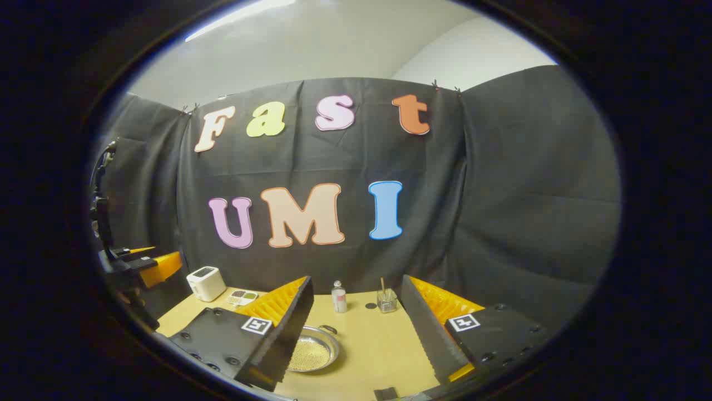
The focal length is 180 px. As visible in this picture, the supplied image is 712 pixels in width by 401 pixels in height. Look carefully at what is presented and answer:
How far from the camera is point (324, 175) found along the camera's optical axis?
0.803m

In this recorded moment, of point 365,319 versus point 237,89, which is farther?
point 237,89

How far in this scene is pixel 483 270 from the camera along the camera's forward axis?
65.7 cm

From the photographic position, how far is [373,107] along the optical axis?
2.717 ft

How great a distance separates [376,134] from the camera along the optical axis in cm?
83.5

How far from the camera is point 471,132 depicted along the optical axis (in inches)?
31.70

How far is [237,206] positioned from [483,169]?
1257 mm

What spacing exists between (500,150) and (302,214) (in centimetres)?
102.3

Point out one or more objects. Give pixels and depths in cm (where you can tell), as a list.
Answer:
- pot [312,350]
- small dark handle [328,328]: 52.7 cm
- small dish [242,297]: 70.1 cm
- toaster [206,282]
- glass [386,299]
- table [378,345]

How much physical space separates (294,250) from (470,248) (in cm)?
89.1

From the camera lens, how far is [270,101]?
2.413 ft

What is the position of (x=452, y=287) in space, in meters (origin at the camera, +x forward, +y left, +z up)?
(0.836, -0.562, -0.546)

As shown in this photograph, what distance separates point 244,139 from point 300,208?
1.657 feet

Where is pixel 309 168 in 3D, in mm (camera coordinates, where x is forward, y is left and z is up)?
(790, 219, 191)

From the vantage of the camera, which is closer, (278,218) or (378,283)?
(278,218)

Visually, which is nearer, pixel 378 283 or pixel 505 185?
pixel 505 185

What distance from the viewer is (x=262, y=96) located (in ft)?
2.366

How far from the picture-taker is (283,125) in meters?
0.759
